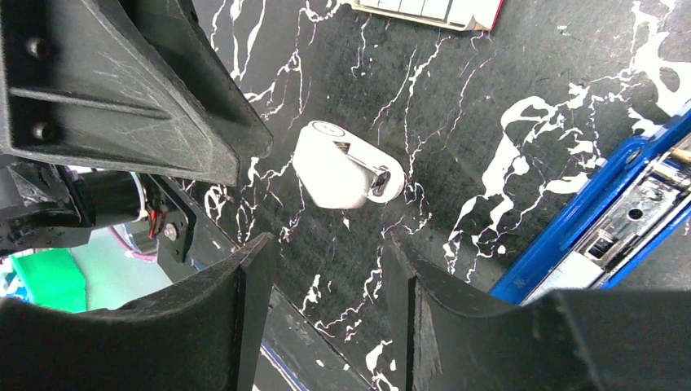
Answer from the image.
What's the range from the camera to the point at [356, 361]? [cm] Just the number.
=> 25.7
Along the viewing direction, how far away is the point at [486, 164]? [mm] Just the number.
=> 174
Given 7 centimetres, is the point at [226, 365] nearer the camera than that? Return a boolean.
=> false
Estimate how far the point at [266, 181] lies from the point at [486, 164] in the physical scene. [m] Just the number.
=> 0.167
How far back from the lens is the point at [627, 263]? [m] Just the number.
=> 0.125
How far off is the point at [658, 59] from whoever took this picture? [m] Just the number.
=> 0.130
